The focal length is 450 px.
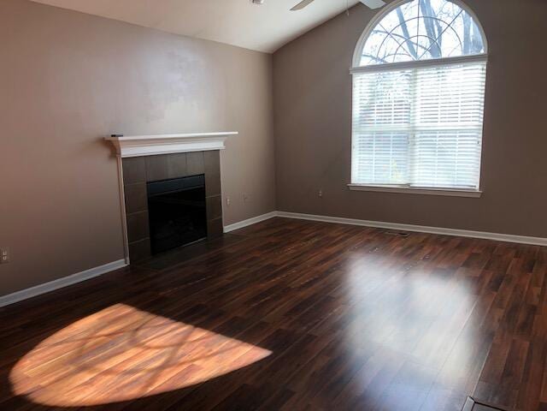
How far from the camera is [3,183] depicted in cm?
354

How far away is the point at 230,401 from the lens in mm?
2314

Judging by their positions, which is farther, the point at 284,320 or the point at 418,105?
the point at 418,105

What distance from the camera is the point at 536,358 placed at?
8.72 feet

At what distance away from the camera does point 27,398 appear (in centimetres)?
237

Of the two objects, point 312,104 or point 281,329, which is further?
point 312,104

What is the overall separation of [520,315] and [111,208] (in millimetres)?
3661

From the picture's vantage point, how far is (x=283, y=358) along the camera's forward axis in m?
2.72

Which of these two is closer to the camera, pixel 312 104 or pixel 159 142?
pixel 159 142

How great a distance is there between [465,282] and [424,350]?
4.55ft

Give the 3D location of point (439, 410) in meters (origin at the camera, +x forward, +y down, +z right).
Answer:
(2.20, 1.00, 0.81)

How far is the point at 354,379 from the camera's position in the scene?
8.15 ft

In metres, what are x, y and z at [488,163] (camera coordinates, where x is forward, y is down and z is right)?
(5.20, -0.48, 2.48)

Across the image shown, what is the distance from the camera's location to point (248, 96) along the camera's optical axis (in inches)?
243

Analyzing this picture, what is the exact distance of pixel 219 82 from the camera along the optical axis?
565 centimetres

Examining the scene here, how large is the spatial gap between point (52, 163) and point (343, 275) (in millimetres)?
2747

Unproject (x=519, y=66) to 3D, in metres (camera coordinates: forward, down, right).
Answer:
(4.89, -1.51, 2.67)

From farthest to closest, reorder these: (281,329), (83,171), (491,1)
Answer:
(491,1), (83,171), (281,329)

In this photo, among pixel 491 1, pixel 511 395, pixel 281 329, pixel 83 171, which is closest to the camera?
pixel 511 395

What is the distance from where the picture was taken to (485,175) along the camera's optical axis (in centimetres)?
524

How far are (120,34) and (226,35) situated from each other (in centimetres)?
145

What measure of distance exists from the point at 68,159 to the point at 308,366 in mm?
2795

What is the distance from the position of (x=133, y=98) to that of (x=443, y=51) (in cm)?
357
